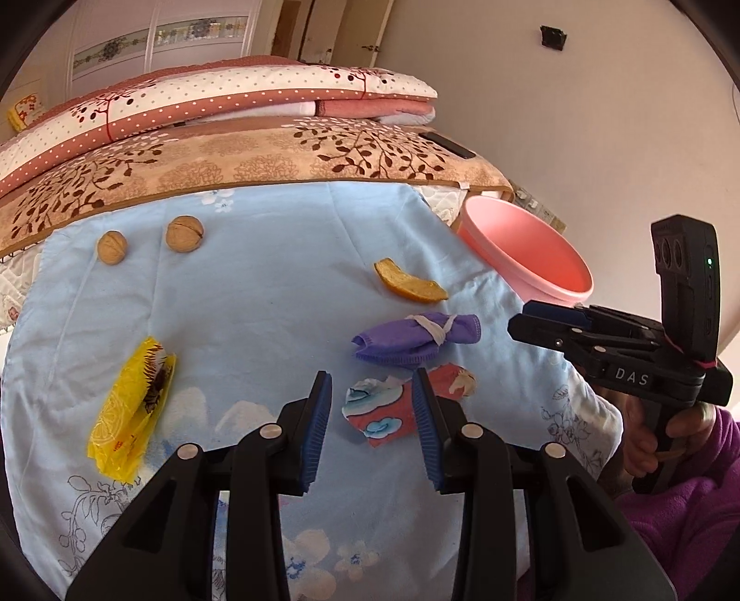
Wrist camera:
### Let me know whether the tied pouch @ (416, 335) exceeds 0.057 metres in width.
No

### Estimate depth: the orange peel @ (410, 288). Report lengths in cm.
~24.5 centimetres

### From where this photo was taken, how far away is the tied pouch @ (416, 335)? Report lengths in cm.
~18.6 centimetres

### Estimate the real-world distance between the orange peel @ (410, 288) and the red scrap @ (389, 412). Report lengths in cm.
~12.2 centimetres

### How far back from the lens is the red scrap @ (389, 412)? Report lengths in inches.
~6.0 inches

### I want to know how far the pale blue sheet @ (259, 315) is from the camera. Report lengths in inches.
~8.0 inches

